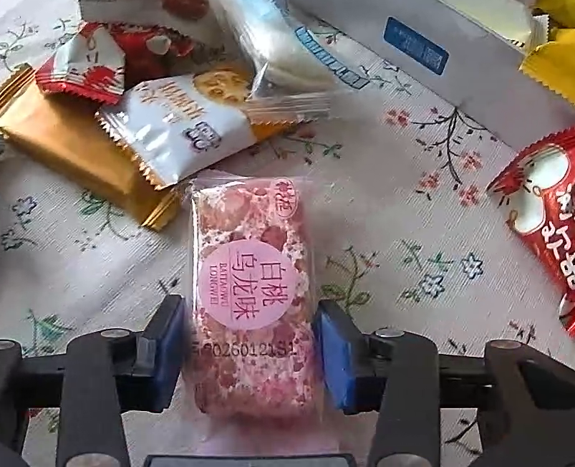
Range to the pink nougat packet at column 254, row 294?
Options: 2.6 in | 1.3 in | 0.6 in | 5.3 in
5.3 in
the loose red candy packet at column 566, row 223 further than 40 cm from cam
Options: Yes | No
No
